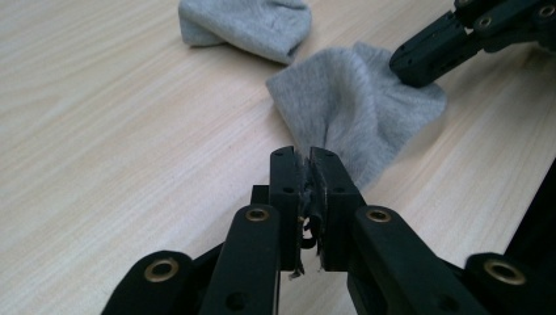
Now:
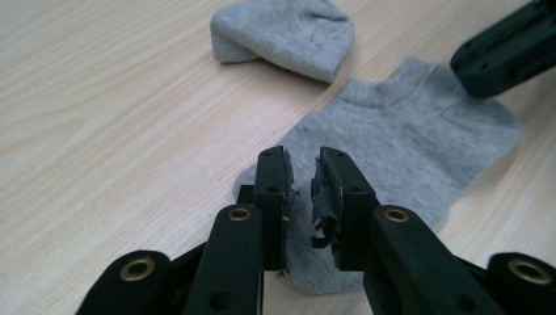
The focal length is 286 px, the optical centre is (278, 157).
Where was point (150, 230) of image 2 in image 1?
[119, 190]
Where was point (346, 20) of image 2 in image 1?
[305, 8]
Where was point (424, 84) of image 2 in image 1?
[371, 66]
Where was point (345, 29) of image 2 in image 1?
[303, 16]
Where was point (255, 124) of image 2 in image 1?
[218, 100]
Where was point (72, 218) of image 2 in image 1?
[49, 180]
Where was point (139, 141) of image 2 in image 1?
[112, 114]
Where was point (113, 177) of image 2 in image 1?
[87, 146]
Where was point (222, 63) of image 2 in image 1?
[191, 47]
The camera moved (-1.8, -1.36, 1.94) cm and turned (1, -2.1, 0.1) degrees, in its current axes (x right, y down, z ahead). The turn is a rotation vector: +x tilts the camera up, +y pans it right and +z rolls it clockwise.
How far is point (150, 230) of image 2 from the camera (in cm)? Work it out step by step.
Match in image 1: (119, 190)
Lens distortion: small
Corrected for the turn = (119, 190) rotated by (-1, 2.1, -0.1) degrees = (132, 195)
Disparity in y = 195 - 230 = -35 px
Pixels from centre = 195 - 157 = 38 px
Depth = (focal length × move down - pixels from centre × move ahead) / disparity = (286 × (-1.36) - 38 × 1.94) / (-35) = (-388.96 - 73.72) / (-35) = -462.68 / (-35) = 13.2 cm
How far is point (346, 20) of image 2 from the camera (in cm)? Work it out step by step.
Match in image 1: (305, 8)
Lens distortion: small
Corrected for the turn = (305, 8) rotated by (-1, 2.1, -0.1) degrees = (315, 14)
Disparity in x = 315 - 346 = -31 px
Pixels from centre = 315 - 278 = 37 px
Depth = (focal length × move right - pixels from centre × move ahead) / disparity = (286 × (-1.8) - 37 × 1.94) / (-31) = (-514.8 - 71.78) / (-31) = -586.58 / (-31) = 18.9 cm
